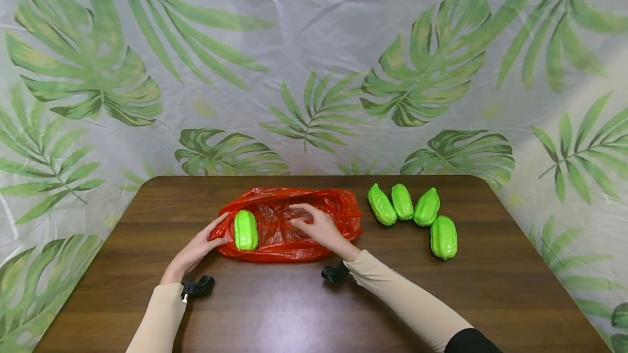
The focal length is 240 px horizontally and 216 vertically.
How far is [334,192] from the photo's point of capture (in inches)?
23.14

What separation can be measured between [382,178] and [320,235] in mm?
368

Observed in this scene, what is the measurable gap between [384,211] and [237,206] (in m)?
0.347

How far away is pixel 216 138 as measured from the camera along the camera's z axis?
0.577 meters

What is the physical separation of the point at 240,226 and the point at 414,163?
500 mm

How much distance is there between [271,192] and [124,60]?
0.397 metres

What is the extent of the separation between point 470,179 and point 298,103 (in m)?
0.582

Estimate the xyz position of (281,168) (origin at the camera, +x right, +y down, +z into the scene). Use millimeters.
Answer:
(-79, -31, 672)

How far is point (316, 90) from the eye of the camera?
473 millimetres

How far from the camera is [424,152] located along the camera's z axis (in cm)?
63.8

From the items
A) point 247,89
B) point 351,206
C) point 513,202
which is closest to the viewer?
point 247,89

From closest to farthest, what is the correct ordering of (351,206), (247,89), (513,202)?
(247,89)
(351,206)
(513,202)

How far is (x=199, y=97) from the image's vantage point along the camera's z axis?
1.602 ft

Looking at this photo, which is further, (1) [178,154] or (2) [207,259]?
(1) [178,154]

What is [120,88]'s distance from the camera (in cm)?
46.1

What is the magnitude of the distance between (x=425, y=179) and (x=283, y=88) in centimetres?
51.1

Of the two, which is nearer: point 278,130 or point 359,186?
point 278,130

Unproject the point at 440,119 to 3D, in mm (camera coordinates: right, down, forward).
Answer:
(302, -148, 546)

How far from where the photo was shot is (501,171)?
65.4 cm

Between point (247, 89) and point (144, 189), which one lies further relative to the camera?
point (144, 189)

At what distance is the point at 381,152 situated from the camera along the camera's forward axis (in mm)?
630

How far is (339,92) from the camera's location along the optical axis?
0.470 meters

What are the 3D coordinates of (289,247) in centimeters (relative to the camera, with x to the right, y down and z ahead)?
(-4.4, 16.9, 51.7)
